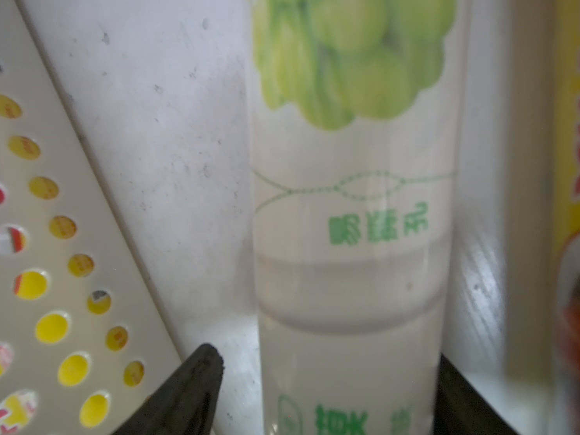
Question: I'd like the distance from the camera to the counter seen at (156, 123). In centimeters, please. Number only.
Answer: 10.6

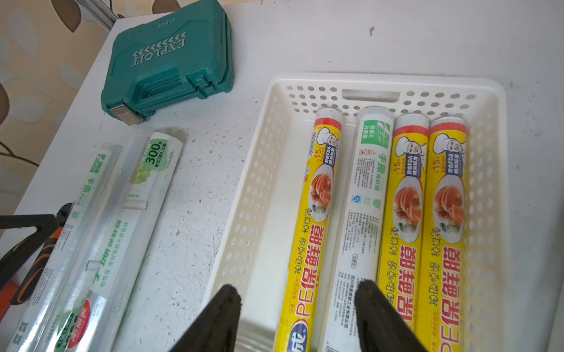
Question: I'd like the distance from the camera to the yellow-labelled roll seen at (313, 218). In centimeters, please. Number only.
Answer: 26.3

